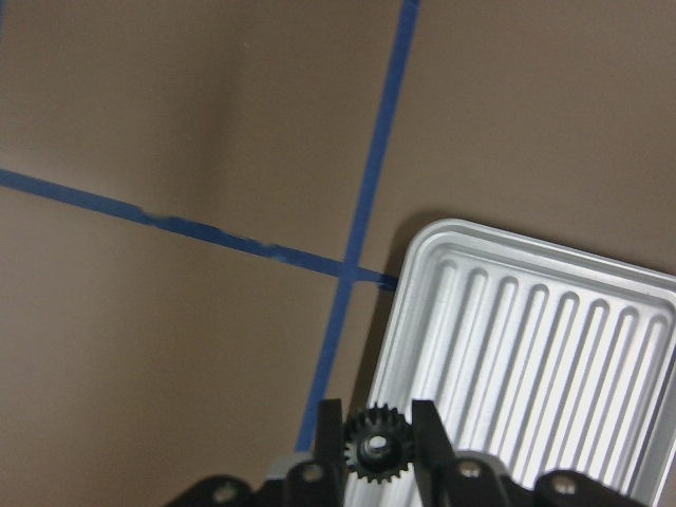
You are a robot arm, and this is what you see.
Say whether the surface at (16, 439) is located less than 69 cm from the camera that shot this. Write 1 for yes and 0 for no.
1
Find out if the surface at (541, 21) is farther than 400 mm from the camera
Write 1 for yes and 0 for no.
0
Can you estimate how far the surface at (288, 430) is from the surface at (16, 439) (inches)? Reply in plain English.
Between the surface at (16, 439) and the surface at (288, 430), the distance is 7.2 in.
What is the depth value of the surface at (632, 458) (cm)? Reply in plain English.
From the lens, the surface at (632, 458) is about 33.0 cm away.
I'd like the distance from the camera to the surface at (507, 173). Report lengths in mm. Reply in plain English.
The estimated depth of the surface at (507, 173) from the camera is 309 mm.
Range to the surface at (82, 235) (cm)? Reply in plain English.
In this image, the depth of the surface at (82, 235) is roughly 31.2 cm.
